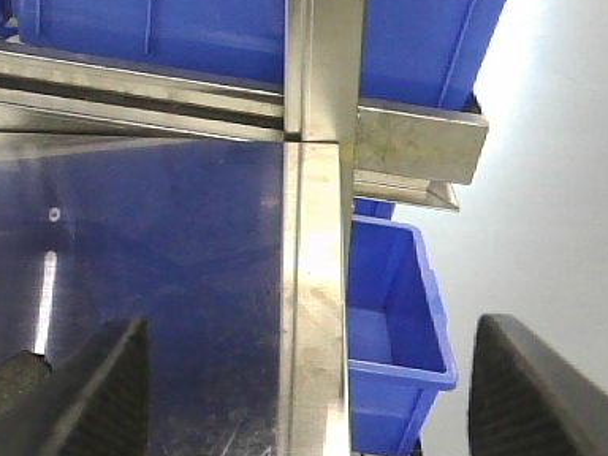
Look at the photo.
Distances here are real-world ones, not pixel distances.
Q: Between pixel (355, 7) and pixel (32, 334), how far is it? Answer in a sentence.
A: I get 34.6 cm.
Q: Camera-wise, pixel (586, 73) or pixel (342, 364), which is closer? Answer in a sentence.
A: That's pixel (342, 364).
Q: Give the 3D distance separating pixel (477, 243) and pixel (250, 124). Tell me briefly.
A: Around 136.7 cm.
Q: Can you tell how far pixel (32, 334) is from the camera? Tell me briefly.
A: Maybe 47.8 cm.
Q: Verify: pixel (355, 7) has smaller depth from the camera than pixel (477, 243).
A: yes
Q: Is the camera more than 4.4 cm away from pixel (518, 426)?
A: yes
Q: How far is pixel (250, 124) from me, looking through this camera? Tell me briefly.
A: 71.6 cm.
